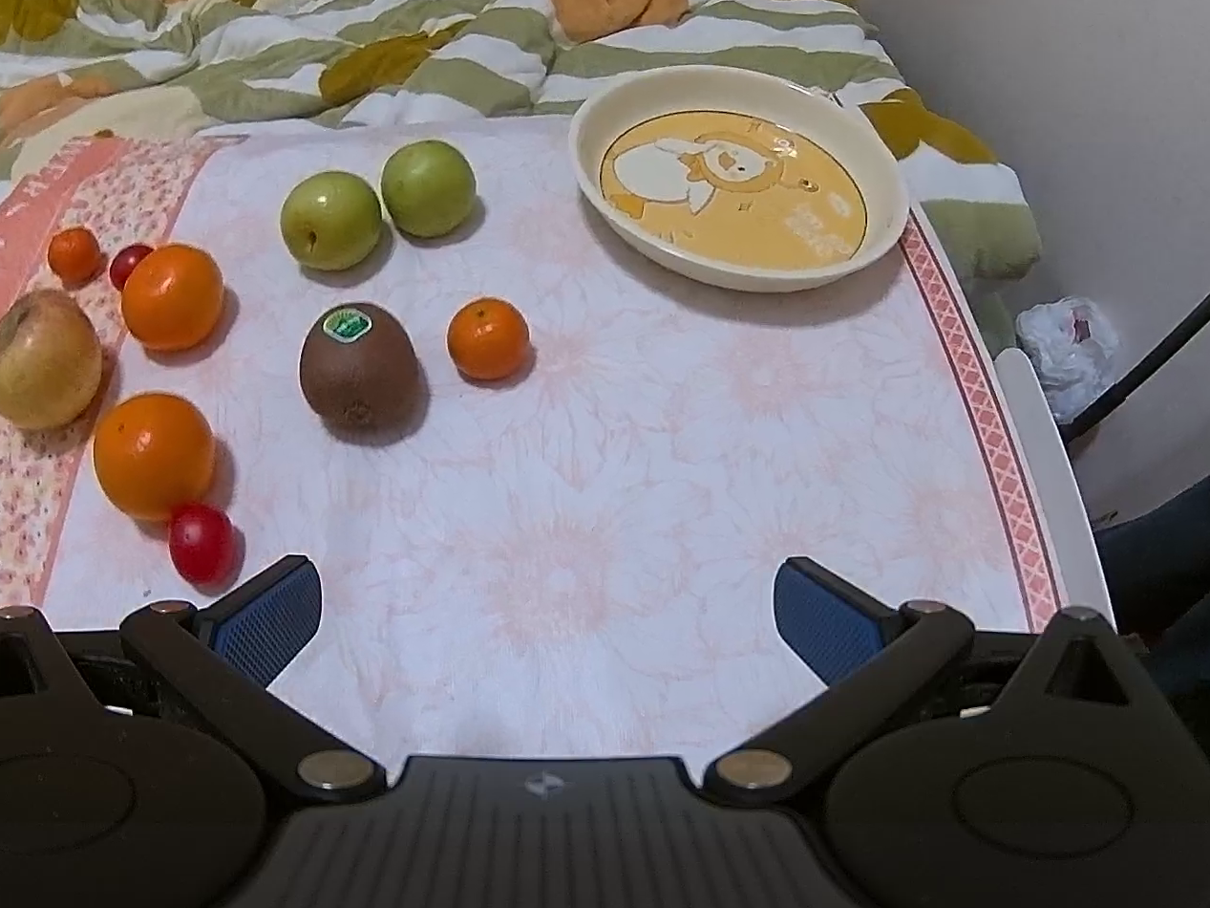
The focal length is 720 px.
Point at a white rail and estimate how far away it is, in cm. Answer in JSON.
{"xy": [1044, 438], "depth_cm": 27.4}
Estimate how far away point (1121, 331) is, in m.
0.634
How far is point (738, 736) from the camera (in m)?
0.241
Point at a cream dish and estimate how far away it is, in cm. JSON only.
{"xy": [738, 191], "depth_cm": 40.6}
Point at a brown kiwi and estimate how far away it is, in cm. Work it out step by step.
Pixel: (361, 371)
Edges: (361, 303), (361, 430)
Span in pixels = 430 - 303 = 127 px
Real span ≈ 5.7 cm
Depth = focal length · real span / span in pixels = 720 · 5.7 / 127 = 32.3 cm
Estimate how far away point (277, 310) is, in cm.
36.7
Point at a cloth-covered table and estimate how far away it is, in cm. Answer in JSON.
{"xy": [628, 495], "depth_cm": 30.3}
